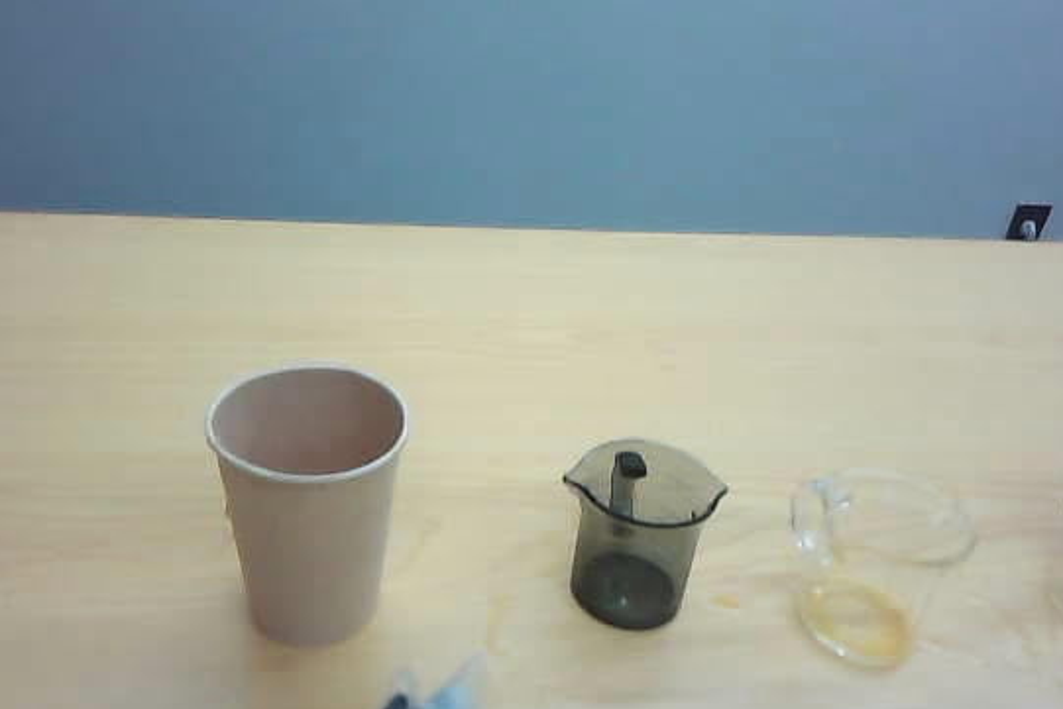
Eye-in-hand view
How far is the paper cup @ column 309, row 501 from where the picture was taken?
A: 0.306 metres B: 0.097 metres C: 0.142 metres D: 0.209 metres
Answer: A
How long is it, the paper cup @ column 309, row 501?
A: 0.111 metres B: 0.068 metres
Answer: A
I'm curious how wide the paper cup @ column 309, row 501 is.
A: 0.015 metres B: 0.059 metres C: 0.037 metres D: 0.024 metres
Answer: B
